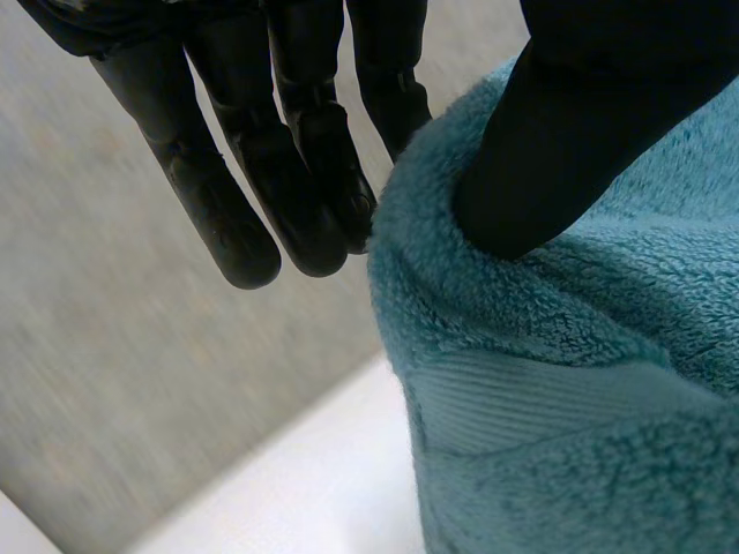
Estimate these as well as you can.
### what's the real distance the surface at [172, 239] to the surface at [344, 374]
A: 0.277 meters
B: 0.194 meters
A

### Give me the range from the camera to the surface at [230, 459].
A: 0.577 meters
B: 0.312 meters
A

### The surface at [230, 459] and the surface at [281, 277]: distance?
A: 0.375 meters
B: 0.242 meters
B

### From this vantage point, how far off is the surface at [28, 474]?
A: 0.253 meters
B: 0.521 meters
B

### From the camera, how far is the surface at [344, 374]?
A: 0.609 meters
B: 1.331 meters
A

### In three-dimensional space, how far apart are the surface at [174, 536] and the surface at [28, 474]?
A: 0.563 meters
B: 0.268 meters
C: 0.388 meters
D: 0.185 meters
D

